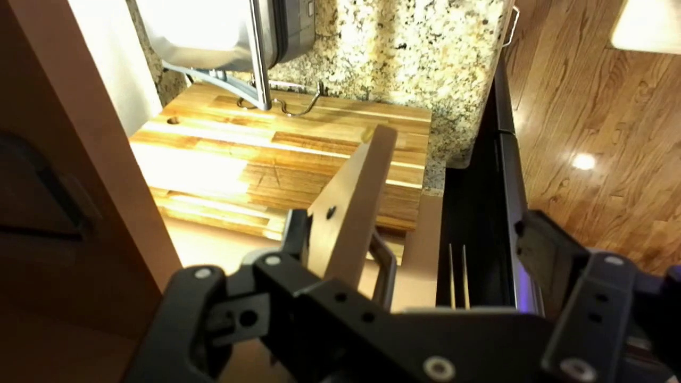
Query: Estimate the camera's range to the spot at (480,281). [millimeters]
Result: That's 685 millimeters.
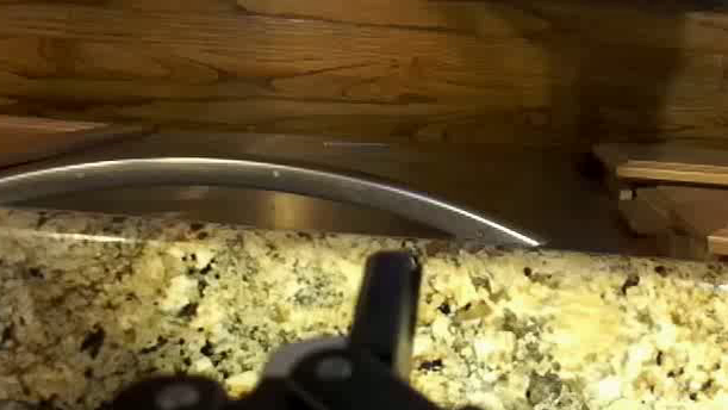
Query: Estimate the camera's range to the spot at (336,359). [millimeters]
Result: That's 119 millimeters.
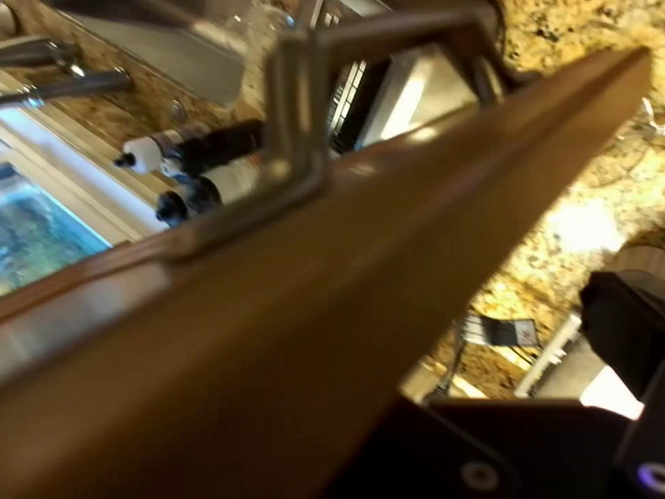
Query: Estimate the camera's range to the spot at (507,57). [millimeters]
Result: That's 663 millimeters.
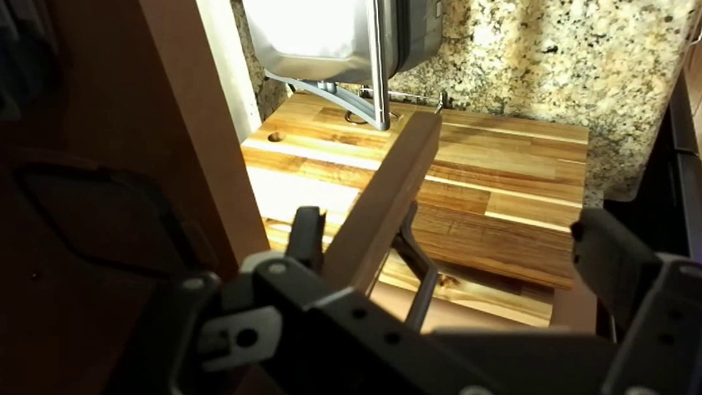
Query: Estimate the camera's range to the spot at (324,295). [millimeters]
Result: That's 100 millimeters.
